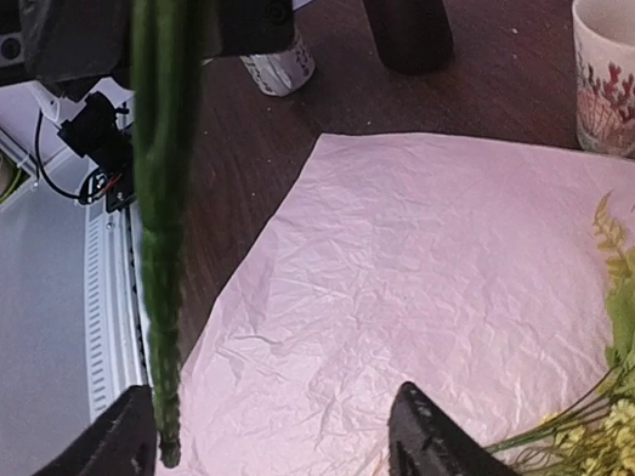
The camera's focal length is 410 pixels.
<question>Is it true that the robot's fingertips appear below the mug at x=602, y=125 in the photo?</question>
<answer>Yes.</answer>
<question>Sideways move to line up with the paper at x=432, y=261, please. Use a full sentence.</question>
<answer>For the fingers to line up with the paper, the hand should shift 13.7 cm to the right.</answer>
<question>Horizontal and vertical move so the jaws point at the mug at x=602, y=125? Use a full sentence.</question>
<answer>Relative to where the gripper currently aims, the mug at x=602, y=125 lies 27.8 cm to the right and 3.0 cm up.</answer>
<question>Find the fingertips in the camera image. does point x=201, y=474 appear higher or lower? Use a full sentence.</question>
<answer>Point x=201, y=474 is lower in the camera image.</answer>
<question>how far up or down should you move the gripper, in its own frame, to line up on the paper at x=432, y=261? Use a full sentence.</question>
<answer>The gripper's vertical error to the paper at x=432, y=261, expressed in its own frame, is 9.7 cm down.</answer>
